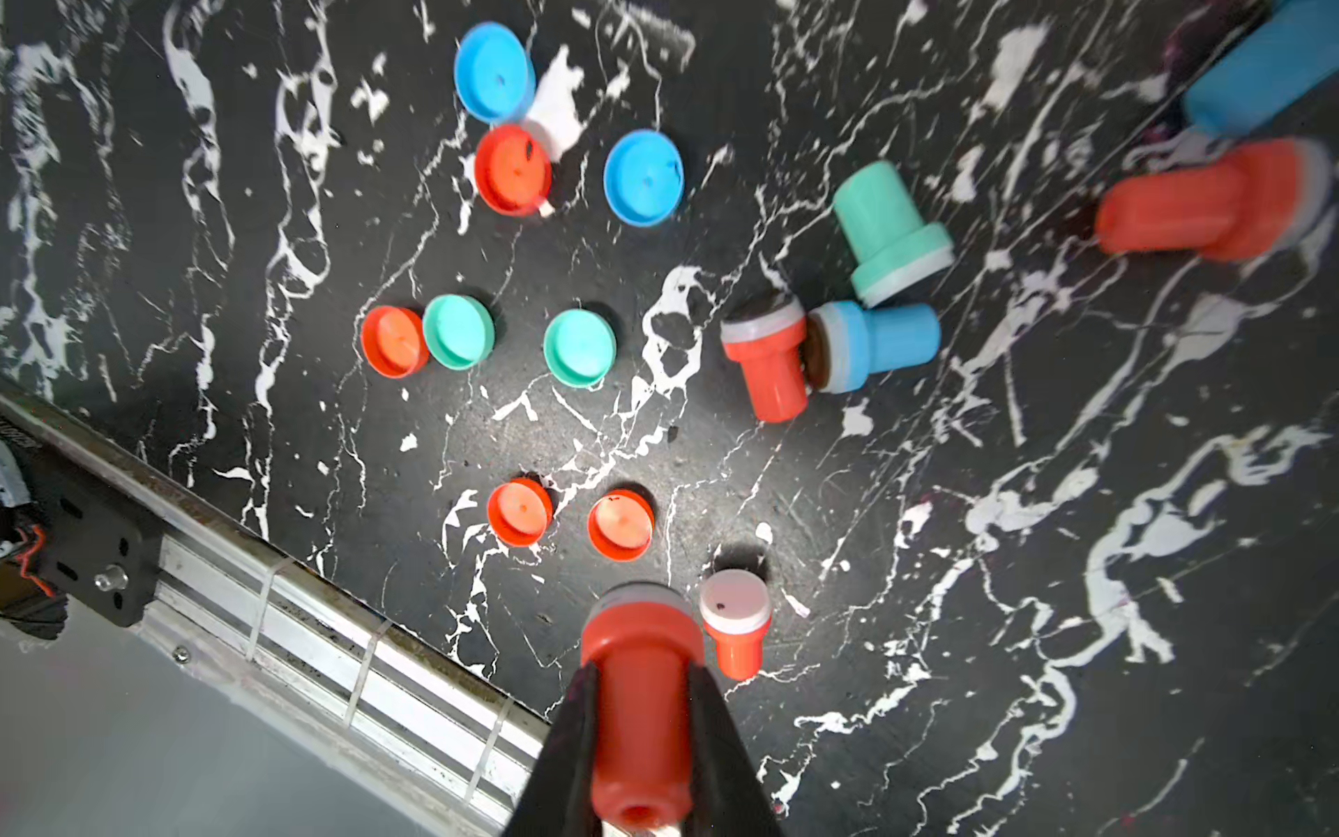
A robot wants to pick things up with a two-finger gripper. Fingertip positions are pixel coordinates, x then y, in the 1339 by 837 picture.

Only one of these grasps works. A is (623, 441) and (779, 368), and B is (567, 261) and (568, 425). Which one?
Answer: B

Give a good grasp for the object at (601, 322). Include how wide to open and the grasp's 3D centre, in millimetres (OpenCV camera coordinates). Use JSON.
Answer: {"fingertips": [[564, 278], [602, 413]], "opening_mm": 48, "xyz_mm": [-25, -27, 176]}

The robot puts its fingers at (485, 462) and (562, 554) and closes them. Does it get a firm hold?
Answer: Yes

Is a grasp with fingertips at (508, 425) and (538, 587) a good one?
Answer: Yes

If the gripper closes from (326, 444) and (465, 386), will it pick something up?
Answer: No

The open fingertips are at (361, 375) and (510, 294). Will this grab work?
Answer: Yes

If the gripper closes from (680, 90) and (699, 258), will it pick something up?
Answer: No

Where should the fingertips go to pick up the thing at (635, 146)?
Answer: [[600, 243], [698, 117]]

